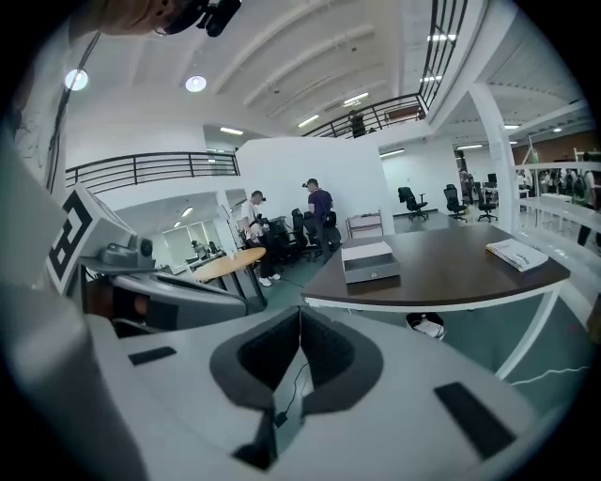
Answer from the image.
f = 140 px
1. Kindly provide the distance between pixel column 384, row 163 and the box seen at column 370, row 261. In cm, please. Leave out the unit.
528
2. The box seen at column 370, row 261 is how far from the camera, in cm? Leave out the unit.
66
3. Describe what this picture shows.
A wide-angle view from a gripper shows a bright, high-ceilinged workspace with a dark-topped table, a round-edged wooden table, office chairs and two people standing in the background.
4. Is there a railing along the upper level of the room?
Yes, a dark railing runs along the upper level.
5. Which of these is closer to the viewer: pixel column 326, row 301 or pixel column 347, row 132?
pixel column 326, row 301
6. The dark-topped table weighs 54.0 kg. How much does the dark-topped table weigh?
54.0 kg
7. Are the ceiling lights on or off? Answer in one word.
On
